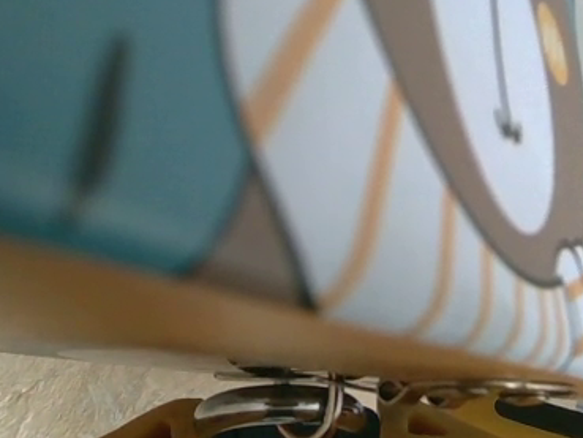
**Of pixel x=27, y=404 and pixel x=231, y=171, which sits deeper in the scene?**
pixel x=27, y=404

**Please determine how far apart pixel x=45, y=434 and pixel x=144, y=271 are. (Unit: centimetres)**
about 11.8 cm

**Which is nearer in depth, pixel x=144, y=271 or pixel x=45, y=434?**
pixel x=144, y=271

